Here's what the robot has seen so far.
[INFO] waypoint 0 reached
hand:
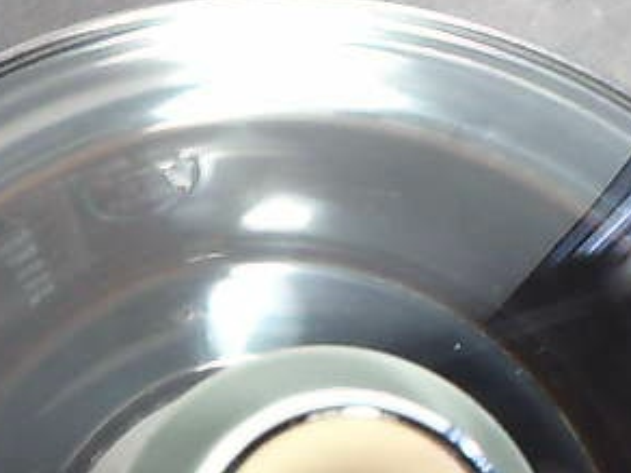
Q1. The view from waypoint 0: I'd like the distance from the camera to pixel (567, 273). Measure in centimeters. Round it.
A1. 18 cm

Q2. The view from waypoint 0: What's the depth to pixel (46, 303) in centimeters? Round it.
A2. 20 cm

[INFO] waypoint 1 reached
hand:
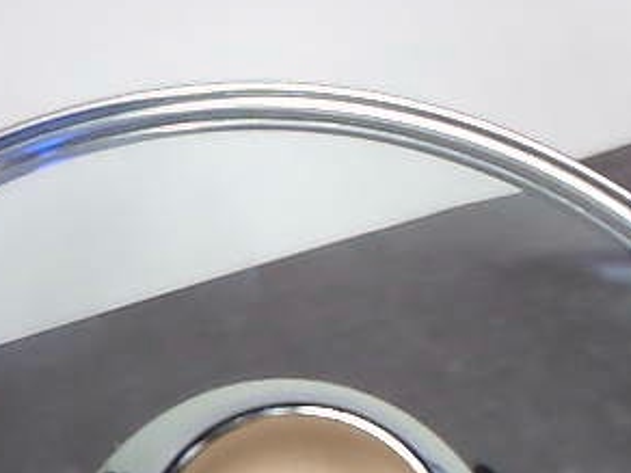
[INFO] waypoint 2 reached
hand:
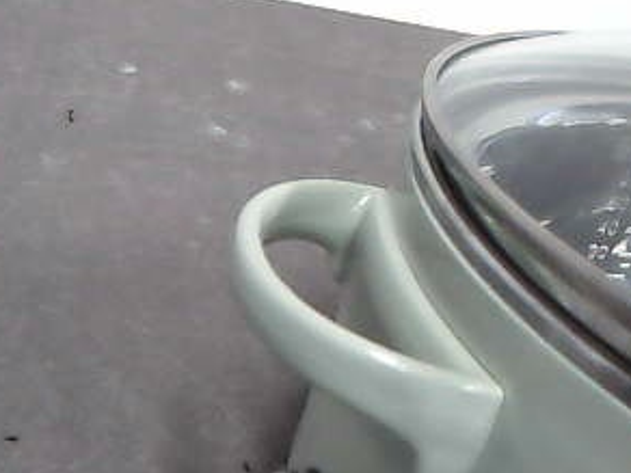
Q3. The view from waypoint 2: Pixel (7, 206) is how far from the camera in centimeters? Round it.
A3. 41 cm

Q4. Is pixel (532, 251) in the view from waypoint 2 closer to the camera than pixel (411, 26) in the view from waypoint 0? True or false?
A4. true

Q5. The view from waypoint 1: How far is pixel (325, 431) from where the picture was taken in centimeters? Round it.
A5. 12 cm

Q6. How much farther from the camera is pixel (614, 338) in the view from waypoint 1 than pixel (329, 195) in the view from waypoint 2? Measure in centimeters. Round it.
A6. 59 cm

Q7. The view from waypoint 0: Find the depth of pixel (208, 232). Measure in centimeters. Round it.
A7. 21 cm

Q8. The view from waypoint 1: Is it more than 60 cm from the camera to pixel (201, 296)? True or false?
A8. true

